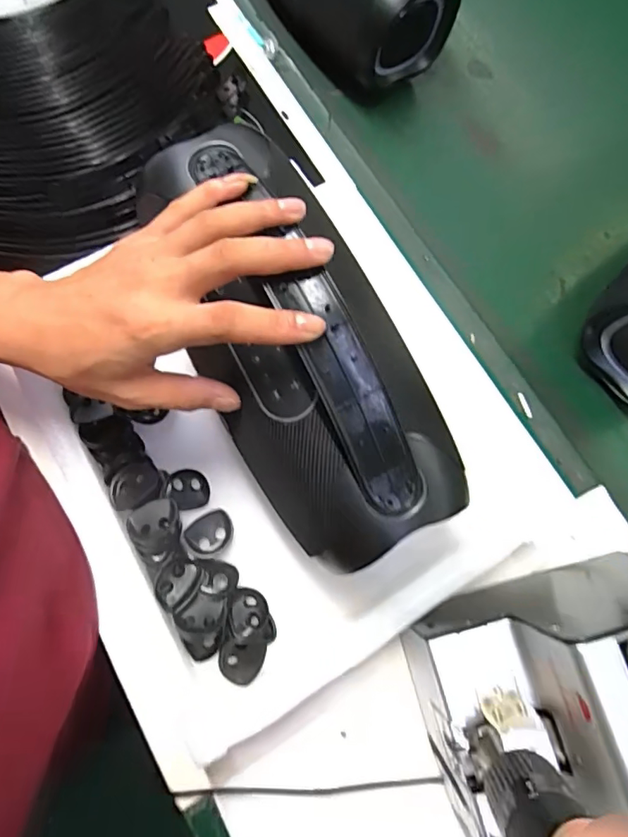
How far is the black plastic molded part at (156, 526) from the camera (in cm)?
36.9
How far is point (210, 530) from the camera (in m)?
0.377
